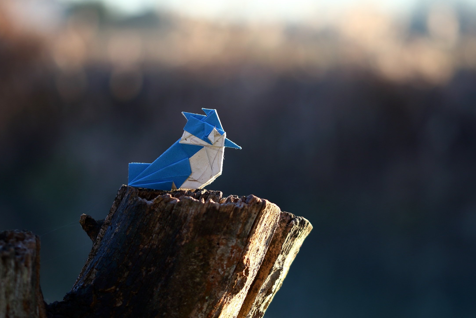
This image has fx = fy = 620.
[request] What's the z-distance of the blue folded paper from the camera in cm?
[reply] 39.3 cm.
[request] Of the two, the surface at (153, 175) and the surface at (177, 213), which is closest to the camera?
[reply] The surface at (177, 213).
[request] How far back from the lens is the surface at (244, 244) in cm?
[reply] 31.4 cm.
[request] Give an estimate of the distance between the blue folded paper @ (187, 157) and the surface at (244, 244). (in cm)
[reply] 9.7 cm.
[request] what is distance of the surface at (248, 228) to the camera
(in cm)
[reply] 31.5 cm.
